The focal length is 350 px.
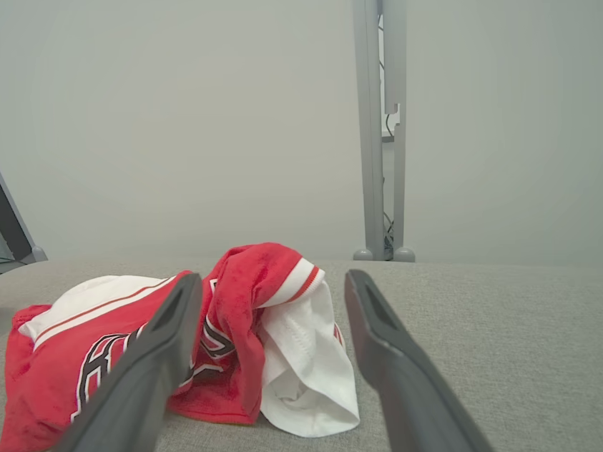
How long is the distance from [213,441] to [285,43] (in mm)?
582

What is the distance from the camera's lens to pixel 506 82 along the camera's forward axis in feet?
1.764

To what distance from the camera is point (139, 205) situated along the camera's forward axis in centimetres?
79.8

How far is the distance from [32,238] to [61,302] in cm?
87.7

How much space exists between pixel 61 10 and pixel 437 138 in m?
0.737

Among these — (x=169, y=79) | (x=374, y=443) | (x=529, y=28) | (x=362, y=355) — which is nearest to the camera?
(x=362, y=355)

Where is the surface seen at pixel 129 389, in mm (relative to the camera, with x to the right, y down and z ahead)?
(-32, 30, 61)

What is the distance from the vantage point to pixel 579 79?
0.511 meters

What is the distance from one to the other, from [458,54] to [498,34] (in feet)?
0.172

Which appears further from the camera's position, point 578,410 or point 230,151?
point 230,151

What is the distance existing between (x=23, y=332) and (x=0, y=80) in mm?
788

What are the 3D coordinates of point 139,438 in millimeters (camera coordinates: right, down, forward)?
(-29, 38, 57)

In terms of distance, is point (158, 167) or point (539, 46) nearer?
point (539, 46)

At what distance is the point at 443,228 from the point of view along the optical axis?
64.8 cm

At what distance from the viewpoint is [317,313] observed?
0.199 meters

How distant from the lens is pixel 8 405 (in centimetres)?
20.4

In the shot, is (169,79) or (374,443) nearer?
(374,443)

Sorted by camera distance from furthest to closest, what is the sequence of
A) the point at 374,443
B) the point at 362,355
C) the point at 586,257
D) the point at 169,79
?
the point at 169,79, the point at 586,257, the point at 374,443, the point at 362,355

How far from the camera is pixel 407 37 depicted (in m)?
0.552

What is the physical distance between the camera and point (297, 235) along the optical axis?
725 millimetres

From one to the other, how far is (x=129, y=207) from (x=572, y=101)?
2.753 feet

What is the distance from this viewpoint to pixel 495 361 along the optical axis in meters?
0.240

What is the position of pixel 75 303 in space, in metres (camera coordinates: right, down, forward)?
(-0.194, 0.066, 0.283)
